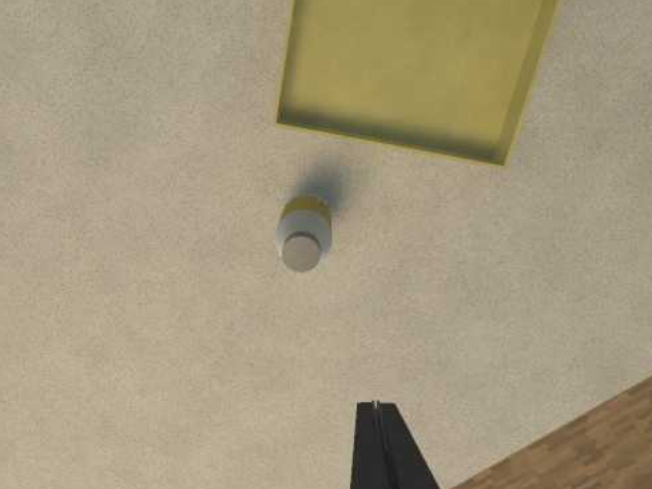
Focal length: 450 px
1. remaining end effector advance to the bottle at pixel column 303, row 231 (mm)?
238
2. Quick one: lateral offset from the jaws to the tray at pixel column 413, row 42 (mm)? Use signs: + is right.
64
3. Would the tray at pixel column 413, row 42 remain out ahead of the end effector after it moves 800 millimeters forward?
nope
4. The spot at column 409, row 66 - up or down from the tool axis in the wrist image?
up
